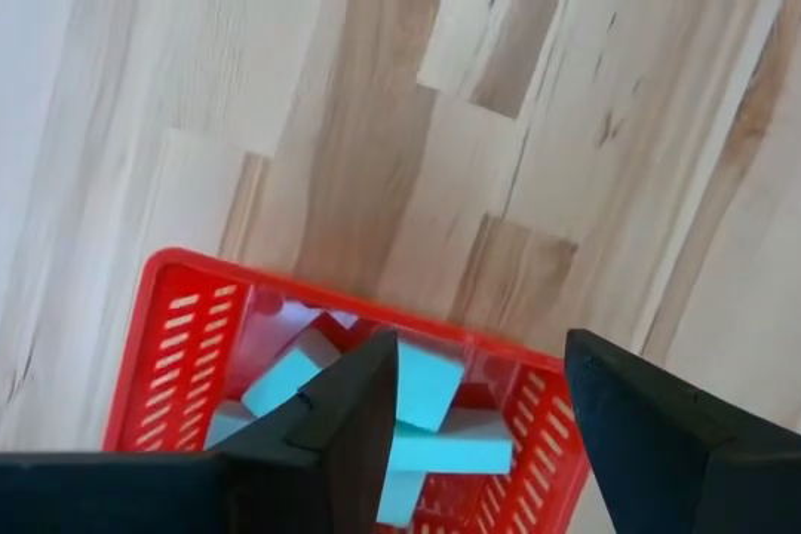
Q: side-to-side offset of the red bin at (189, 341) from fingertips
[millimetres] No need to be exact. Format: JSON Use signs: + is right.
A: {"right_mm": -100}
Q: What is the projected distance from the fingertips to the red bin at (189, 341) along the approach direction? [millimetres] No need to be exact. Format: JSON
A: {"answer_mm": 53}
